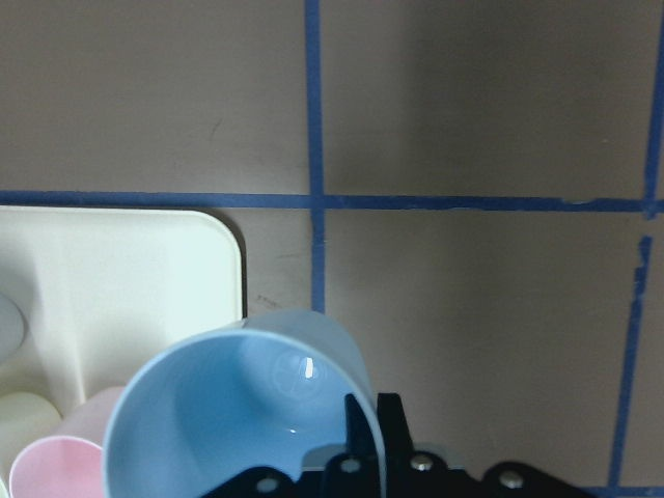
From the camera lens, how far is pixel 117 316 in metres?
0.358

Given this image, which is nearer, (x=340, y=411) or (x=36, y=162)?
(x=340, y=411)

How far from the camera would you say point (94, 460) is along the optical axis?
0.296 metres

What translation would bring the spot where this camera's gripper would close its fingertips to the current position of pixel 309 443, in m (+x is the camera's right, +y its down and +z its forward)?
(-0.023, 0.024, 0.044)

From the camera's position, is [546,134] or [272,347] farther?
[546,134]

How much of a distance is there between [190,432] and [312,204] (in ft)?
0.657

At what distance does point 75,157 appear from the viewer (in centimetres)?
33.8

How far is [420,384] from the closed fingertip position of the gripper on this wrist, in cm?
22.8

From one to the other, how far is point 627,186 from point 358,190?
0.632 ft

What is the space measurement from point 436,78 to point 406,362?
21.0 cm

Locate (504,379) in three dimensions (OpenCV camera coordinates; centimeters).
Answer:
(13.3, 10.0, 37.7)

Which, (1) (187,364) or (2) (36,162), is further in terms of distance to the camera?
(2) (36,162)

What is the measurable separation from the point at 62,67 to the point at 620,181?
1.301 ft

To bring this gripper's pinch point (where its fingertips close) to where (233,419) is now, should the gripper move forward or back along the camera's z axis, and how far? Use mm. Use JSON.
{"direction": "forward", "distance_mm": 36}

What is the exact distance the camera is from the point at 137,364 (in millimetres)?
366

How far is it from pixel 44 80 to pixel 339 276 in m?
0.245

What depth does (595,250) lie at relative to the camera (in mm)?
354

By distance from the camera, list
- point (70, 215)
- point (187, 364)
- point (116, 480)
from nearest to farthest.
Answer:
point (116, 480), point (187, 364), point (70, 215)

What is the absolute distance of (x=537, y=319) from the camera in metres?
0.366

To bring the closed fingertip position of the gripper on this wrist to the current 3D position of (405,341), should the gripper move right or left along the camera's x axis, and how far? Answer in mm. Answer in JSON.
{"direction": "right", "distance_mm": 41}

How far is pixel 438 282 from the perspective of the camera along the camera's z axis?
359 millimetres

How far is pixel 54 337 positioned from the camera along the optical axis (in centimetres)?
36.1

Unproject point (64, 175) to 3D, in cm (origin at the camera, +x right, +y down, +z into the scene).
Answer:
(-19.2, -5.3, 34.1)

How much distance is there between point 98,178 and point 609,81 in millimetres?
362

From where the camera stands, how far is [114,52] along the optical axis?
1.062ft

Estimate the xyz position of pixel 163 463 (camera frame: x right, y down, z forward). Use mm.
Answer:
(-57, 71, 160)

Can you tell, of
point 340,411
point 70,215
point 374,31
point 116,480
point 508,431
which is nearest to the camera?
point 116,480
